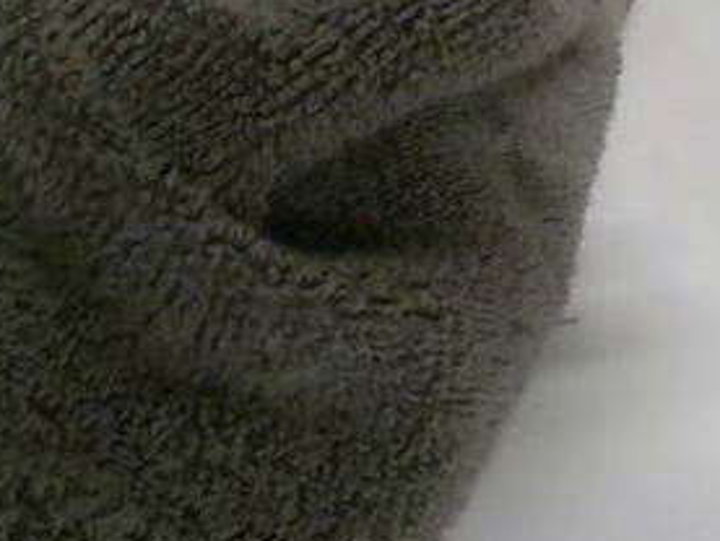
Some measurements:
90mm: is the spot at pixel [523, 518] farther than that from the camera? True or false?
true
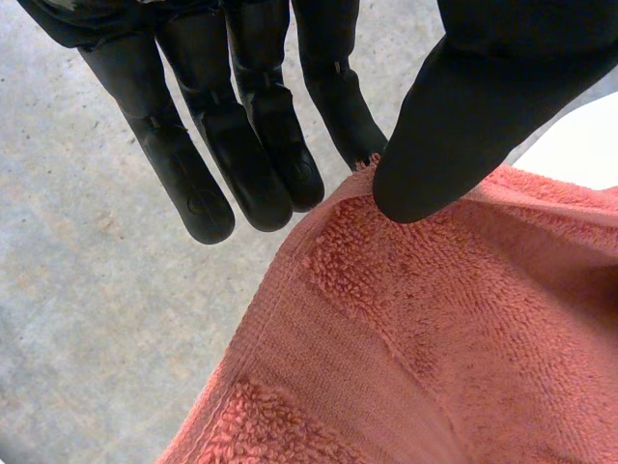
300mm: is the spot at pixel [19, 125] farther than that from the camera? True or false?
true
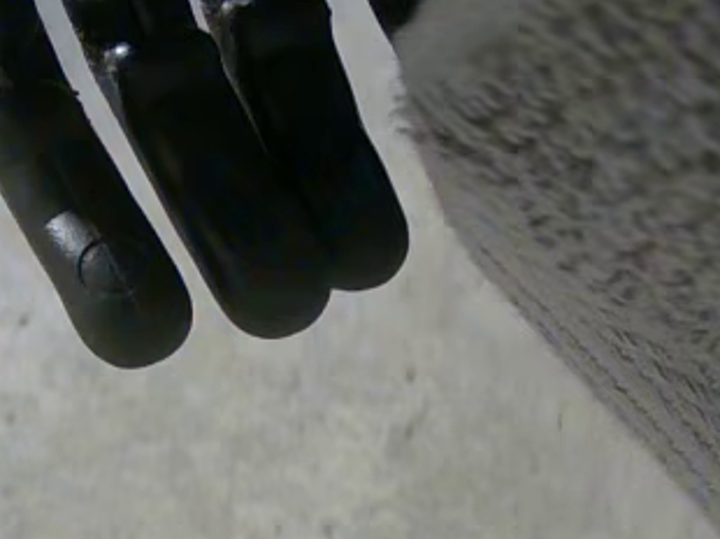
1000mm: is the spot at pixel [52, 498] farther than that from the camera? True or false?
false
